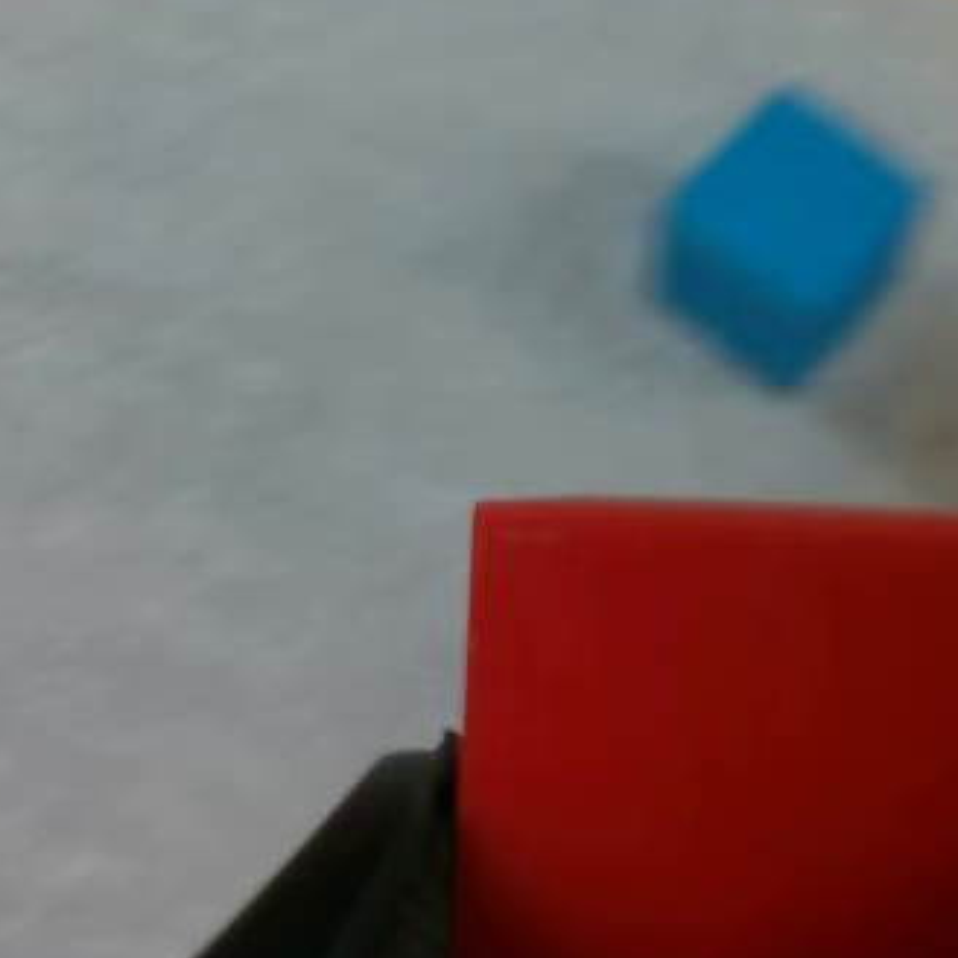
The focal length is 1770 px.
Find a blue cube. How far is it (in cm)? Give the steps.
Location: (792, 223)
Edges: (710, 330), (861, 137)
Span in the image = sqrt((861 - 710)**2 + (330 - 137)**2) = 245 px
True span ~ 5.1 cm
Distance from the camera = focal length * true span / span in the image = 1770 * 5.1 / 245 = 36.8 cm
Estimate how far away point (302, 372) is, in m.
0.38
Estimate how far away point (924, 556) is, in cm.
10.5
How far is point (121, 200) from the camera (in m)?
0.39
